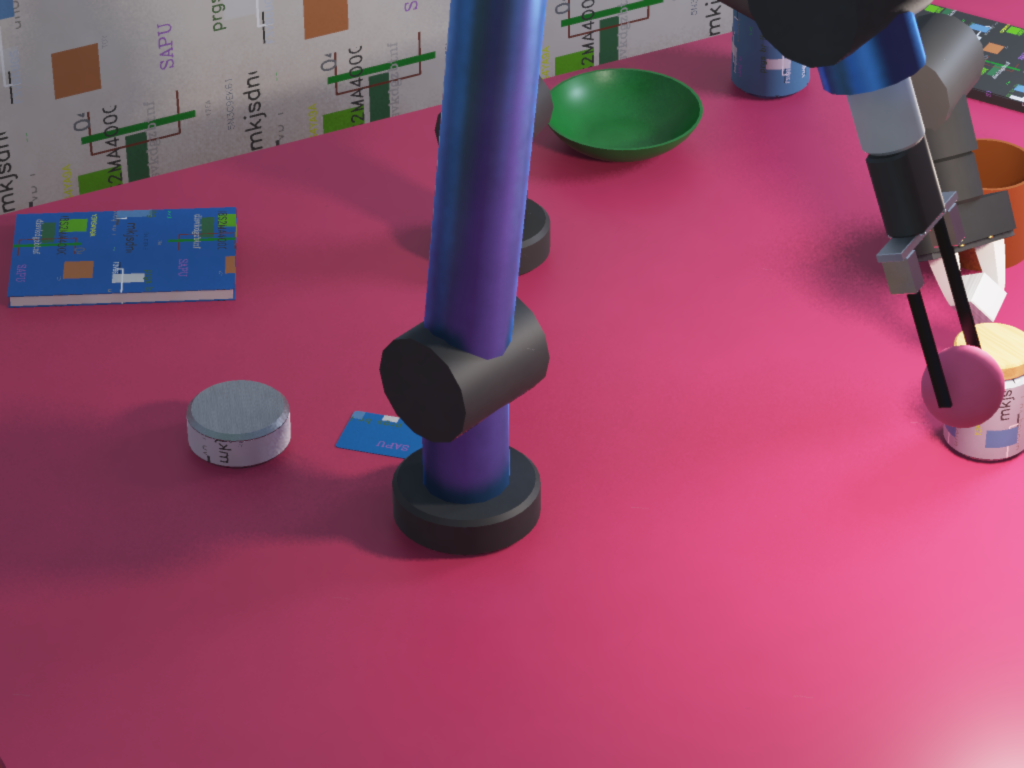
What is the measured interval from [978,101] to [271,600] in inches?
39.14

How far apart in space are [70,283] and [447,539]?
1.665ft

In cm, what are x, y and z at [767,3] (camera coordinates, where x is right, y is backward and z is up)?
(16.5, -225.8, 24.6)

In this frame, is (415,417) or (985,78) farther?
(985,78)

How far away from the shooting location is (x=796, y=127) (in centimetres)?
331.6

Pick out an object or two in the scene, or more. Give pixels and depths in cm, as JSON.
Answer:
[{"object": "book", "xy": [123, 257], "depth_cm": 311.3}, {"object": "ball", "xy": [966, 387], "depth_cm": 235.2}]

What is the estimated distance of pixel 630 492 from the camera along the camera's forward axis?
284.4 centimetres

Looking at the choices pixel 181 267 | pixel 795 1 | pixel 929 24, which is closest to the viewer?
pixel 795 1

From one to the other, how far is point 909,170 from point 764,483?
23.65 inches

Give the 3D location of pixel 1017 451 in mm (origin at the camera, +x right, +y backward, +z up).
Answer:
(416, -2874, -56)

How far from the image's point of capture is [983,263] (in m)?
2.937

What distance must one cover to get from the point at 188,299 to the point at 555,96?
0.444 m

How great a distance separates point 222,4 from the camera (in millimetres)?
3550

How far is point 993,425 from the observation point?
284.9 centimetres

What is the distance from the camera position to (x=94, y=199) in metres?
3.216

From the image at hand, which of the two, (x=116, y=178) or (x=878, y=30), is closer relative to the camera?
(x=878, y=30)

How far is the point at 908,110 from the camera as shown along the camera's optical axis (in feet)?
7.504

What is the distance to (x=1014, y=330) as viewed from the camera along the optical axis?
2.862 m
